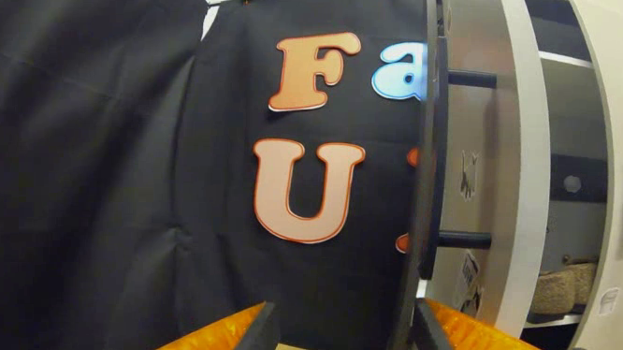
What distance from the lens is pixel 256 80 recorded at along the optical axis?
0.906 metres

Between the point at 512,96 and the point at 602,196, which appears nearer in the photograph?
the point at 512,96

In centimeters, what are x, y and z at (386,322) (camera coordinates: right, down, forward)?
(20.5, 48.4, 74.7)

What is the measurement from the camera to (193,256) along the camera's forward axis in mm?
809

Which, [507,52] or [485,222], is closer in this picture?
[507,52]

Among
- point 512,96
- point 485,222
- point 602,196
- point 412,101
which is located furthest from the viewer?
point 412,101

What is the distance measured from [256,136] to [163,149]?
28.6cm

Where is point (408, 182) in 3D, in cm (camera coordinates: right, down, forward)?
(25.9, 2.2, 77.2)

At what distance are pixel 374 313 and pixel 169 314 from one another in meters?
0.607

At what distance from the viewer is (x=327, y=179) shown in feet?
2.697

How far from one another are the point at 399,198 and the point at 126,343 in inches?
35.80

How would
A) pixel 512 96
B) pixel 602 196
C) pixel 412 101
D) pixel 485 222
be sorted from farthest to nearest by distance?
pixel 412 101 → pixel 602 196 → pixel 485 222 → pixel 512 96

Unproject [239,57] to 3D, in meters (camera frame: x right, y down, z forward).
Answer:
(-0.253, -0.444, 0.920)

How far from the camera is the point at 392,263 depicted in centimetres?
76.0

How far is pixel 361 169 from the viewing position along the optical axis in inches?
31.60

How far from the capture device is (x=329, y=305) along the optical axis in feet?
2.598

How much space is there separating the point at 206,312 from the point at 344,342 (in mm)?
434

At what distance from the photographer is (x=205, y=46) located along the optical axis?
0.909 metres

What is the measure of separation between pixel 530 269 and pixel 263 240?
818 millimetres

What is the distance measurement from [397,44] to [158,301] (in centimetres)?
111.7

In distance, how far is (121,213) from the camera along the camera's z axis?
26.46 inches

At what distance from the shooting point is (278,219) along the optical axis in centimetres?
84.6

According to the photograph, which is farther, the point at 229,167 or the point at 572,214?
the point at 229,167
